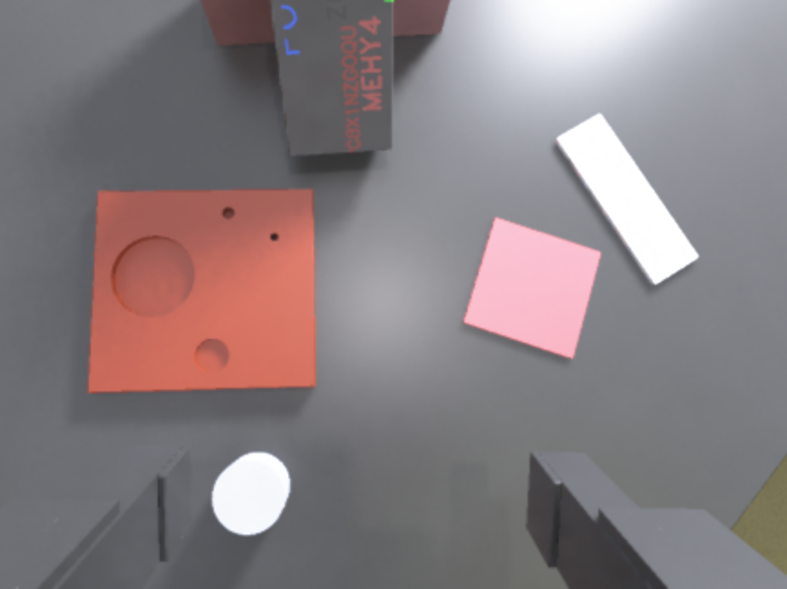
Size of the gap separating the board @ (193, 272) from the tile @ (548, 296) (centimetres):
7.1
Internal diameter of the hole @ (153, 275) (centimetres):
3.8
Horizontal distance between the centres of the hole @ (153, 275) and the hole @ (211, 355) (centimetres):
4.6
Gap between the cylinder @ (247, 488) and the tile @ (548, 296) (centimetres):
10.7
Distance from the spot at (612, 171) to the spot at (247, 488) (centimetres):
22.8
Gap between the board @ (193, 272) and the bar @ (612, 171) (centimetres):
12.6
